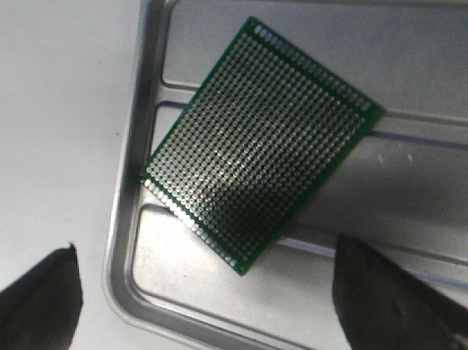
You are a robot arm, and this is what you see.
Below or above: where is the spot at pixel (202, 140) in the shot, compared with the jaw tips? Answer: Above
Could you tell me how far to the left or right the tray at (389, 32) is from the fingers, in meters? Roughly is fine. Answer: 0.06 meters to the right
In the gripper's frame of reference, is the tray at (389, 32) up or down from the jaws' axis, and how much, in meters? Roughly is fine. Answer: 0.06 meters up
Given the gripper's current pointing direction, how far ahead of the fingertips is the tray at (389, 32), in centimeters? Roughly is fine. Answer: Roughly 5 centimeters
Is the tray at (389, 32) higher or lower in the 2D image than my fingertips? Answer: Higher
